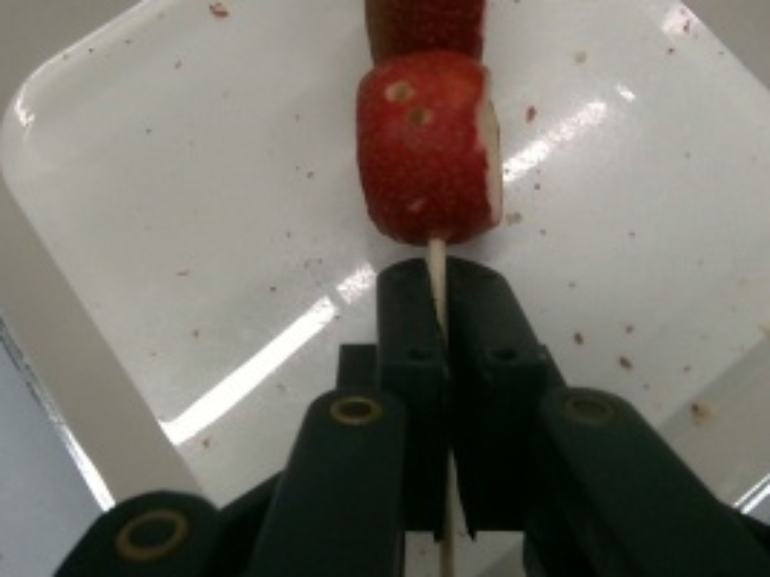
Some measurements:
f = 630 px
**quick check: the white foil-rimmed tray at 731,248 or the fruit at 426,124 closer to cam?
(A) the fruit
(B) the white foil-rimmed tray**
A

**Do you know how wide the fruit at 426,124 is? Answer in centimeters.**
2.0 centimeters

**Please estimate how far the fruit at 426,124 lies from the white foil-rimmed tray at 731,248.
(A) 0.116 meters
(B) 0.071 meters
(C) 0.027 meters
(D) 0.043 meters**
B

